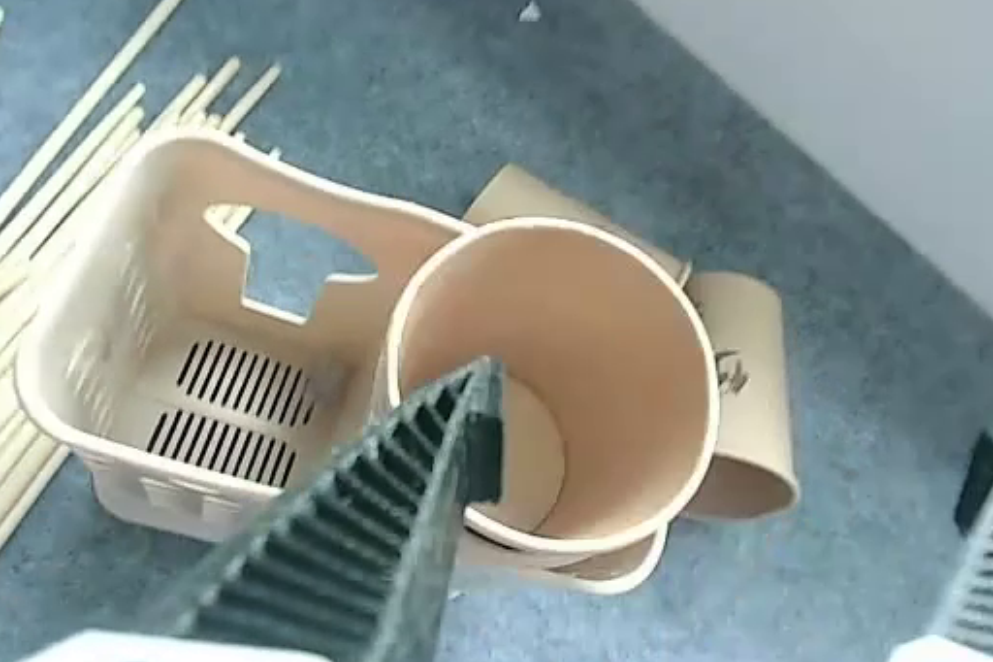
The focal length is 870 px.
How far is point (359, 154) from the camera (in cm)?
39.1
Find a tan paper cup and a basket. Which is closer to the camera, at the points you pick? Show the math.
Tan paper cup: pixel (749, 484), depth ≈ 37.5 cm
Basket: pixel (196, 397), depth ≈ 30.8 cm
Depths: 30.8 < 37.5
Closer to the camera: basket
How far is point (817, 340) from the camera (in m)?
0.448
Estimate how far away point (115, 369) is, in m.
0.260
